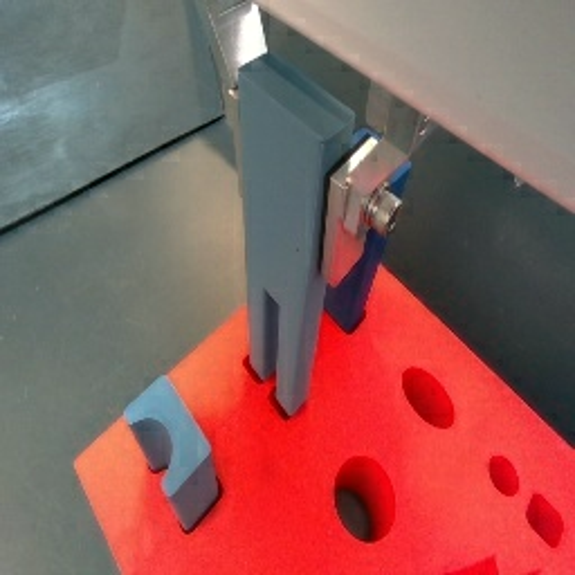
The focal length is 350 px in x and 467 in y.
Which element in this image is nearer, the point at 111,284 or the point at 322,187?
the point at 322,187

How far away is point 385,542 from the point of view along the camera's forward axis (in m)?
0.188

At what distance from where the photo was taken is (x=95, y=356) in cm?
28.1

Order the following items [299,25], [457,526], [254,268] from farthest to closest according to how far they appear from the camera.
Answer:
[457,526] → [254,268] → [299,25]

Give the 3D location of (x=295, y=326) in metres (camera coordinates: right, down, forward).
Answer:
(0.007, 0.014, 0.163)

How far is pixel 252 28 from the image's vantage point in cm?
12.3

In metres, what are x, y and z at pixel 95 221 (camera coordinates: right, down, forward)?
(-0.186, -0.050, 0.350)

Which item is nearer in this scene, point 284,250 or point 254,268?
point 284,250

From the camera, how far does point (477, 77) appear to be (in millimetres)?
63

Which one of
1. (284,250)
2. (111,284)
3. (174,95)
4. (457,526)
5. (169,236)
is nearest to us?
(284,250)

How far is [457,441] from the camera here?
8.56 inches

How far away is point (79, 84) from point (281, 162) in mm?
347

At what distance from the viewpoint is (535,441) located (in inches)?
8.71

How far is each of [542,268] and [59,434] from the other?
35.9cm

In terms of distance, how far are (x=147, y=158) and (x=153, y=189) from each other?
44mm

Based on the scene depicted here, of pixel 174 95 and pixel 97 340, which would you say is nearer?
pixel 97 340

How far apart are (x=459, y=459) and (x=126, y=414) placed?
0.190m

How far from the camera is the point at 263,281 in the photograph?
16.7 cm

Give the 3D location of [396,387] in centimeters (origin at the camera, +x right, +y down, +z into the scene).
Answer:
(7.7, 5.0, 23.2)

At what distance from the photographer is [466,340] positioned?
0.985 feet

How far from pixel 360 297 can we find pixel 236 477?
0.114 m

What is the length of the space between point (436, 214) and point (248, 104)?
0.741 feet

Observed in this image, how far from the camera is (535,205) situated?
24.4 centimetres
